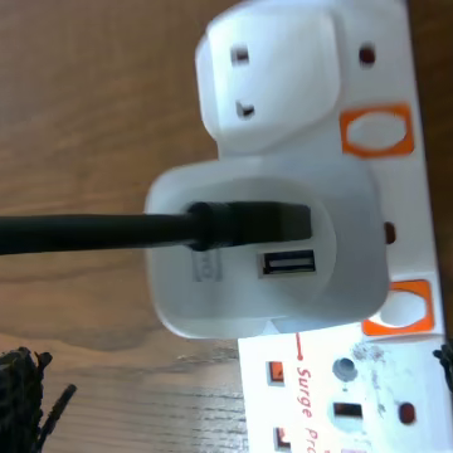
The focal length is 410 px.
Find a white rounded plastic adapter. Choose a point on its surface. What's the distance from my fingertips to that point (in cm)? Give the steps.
Where the fingertips would meet: at (228, 374), depth: about 9.5 cm
White rounded plastic adapter: at (220, 301), depth: about 11.0 cm
Forward = object depth - fingertip depth = 11.0 - 9.5 = 1.5 cm
Right of the fingertips: about -0.2 cm
Down from the fingertips: about -1.4 cm
Distance = sqrt(forward^2 + right^2 + down^2) = sqrt(1.5^2 + (-0.2)^2 + (-1.4)^2) = 2.1 cm
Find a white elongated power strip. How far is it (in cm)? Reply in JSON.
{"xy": [346, 389], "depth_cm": 12.8}
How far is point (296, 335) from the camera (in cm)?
13.4
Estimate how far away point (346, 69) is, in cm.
12.6
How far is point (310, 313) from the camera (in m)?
0.10
